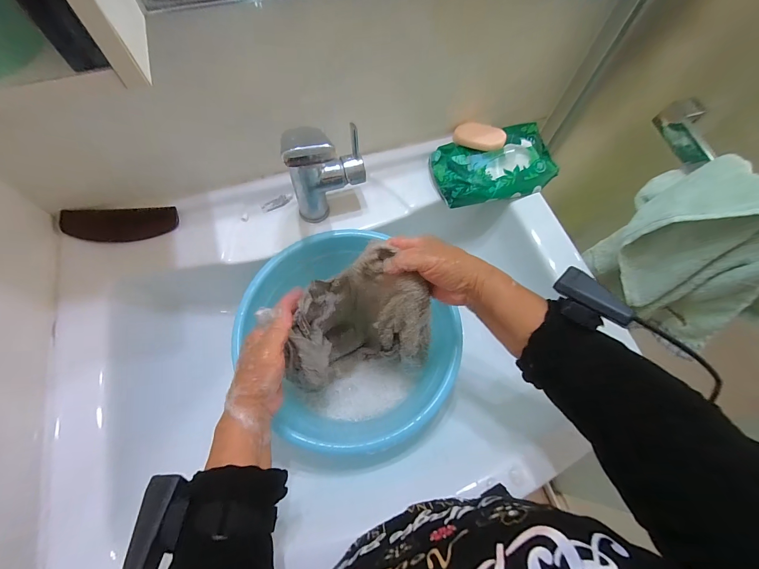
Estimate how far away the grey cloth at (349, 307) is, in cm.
47.6
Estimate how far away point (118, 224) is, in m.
0.498
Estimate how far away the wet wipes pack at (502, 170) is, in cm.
56.6
